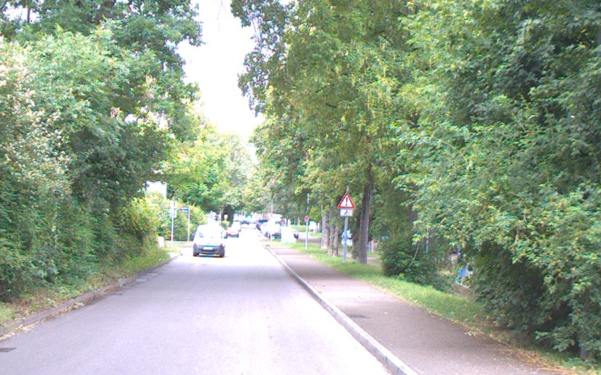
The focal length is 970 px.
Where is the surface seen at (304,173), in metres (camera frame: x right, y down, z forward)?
(0.27, -0.79, 60.21)

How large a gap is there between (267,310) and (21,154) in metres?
6.48

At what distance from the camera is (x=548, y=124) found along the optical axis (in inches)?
535

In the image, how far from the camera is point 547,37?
11.4 metres

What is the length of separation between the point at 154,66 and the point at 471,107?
1057cm

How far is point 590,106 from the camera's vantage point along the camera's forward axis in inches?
492

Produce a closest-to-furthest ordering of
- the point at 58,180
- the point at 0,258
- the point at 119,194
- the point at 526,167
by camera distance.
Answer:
the point at 526,167 < the point at 0,258 < the point at 58,180 < the point at 119,194

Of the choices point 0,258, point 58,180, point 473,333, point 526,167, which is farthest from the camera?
point 58,180

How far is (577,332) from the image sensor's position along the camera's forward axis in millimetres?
11816

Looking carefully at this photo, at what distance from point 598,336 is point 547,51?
12.0 ft

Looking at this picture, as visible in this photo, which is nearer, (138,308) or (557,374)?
(557,374)

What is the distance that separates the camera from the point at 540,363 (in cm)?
1184

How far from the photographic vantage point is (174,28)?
922 inches

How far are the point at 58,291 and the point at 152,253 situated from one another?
82.3ft

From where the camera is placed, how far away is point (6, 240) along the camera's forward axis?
16350mm

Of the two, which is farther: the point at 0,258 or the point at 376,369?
the point at 0,258

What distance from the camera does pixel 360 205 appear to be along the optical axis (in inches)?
1993

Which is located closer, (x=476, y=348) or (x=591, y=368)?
(x=591, y=368)

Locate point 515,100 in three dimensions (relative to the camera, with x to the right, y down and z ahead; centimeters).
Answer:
(292, -113, 1330)

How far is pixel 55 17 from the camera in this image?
22.5m

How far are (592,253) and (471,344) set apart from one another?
3425 mm

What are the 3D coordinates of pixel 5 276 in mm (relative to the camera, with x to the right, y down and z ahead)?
(-5113, 1466, 16752)

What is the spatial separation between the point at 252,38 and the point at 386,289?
8856mm
